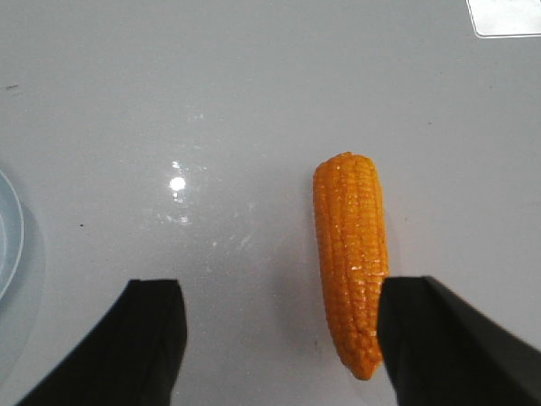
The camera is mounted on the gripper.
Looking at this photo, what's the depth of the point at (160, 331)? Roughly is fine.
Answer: 9 centimetres
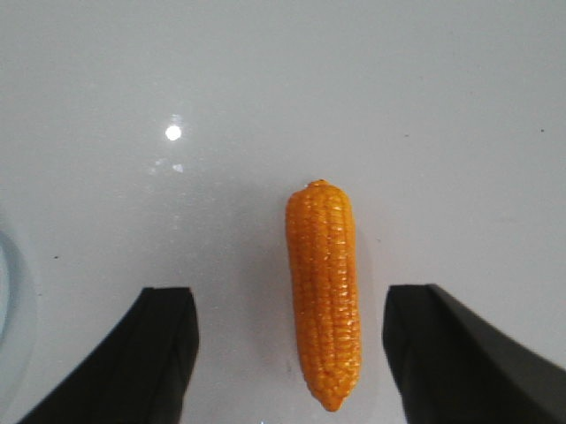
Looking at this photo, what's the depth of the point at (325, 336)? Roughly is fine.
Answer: 25 centimetres
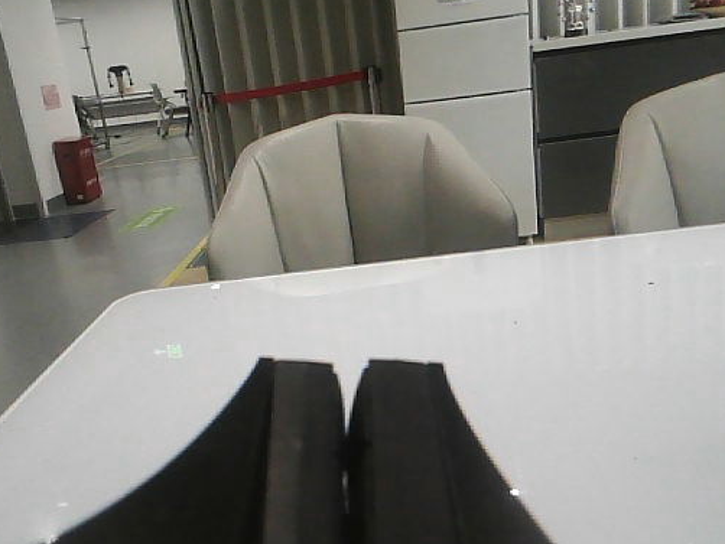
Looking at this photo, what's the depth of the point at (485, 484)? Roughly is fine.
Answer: 9 centimetres
